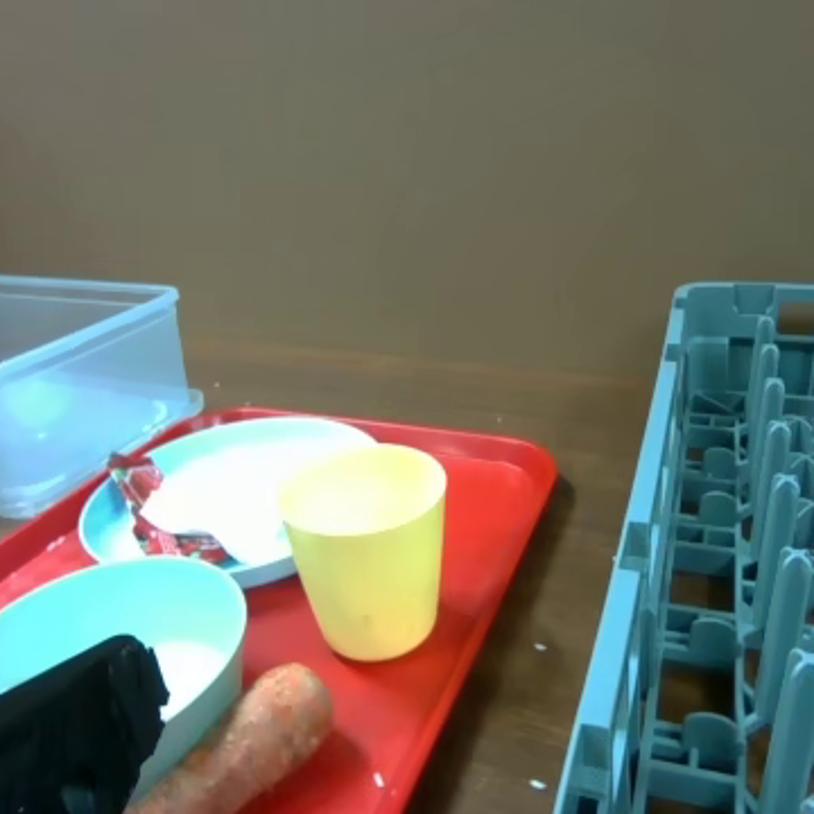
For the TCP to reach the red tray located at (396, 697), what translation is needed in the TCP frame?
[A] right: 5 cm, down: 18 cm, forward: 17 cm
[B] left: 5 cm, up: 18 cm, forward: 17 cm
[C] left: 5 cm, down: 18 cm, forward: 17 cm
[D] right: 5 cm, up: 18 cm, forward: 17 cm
C
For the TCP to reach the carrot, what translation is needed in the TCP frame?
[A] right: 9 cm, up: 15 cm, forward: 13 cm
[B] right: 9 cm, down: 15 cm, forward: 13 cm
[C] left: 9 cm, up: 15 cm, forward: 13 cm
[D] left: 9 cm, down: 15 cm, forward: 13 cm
D
